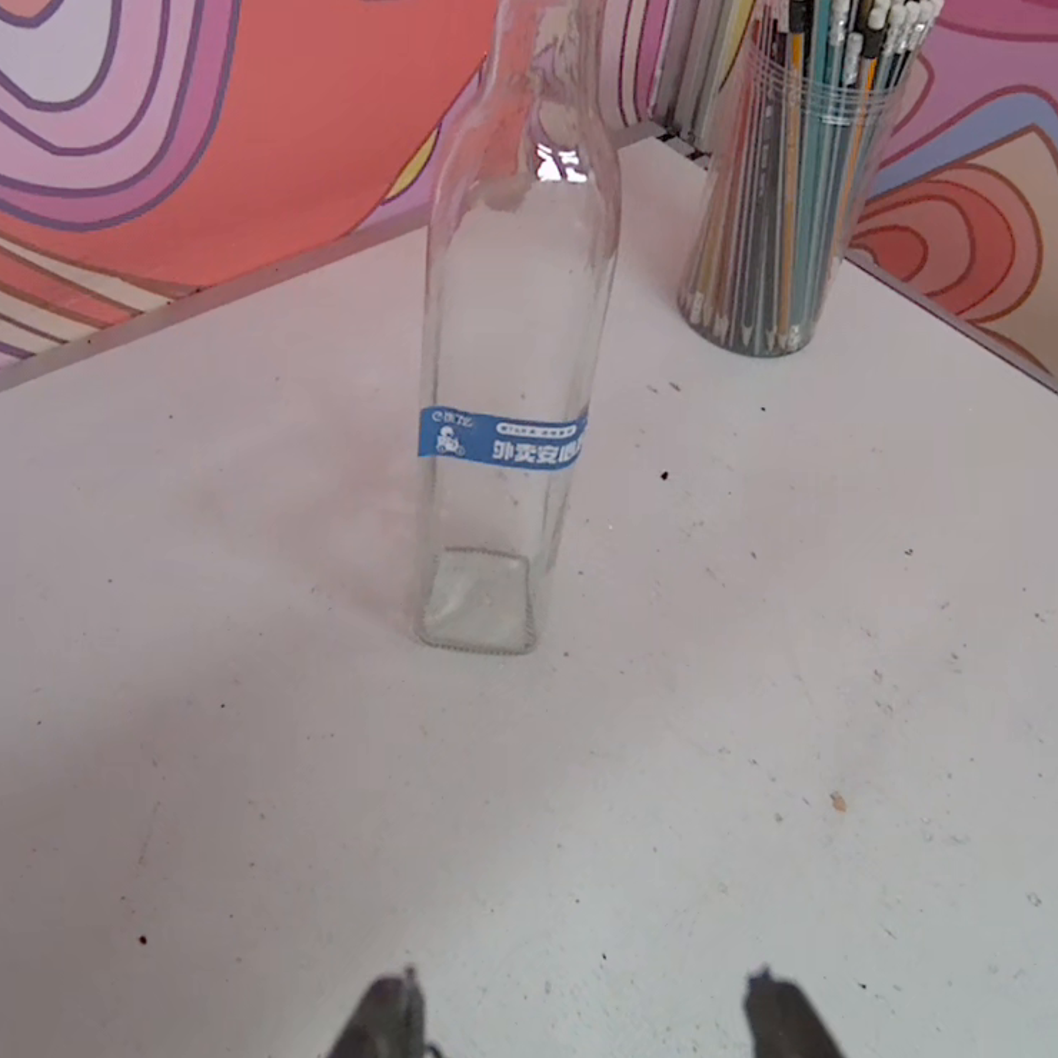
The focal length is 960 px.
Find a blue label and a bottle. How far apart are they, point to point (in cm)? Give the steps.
Blue label: pixel (458, 435), depth: about 30.6 cm
Bottle: pixel (525, 196), depth: about 26.3 cm
Gap across the image: about 6.4 cm
Depth gap = 30.6 - 26.3 = 4.3 cm
Straight-line distance = sqrt(gap across the image^2 + depth gap^2) = sqrt(6.4^2 + 4.3^2) = 7.7 cm
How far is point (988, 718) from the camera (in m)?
0.407
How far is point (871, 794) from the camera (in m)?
0.374
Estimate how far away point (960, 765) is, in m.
0.389
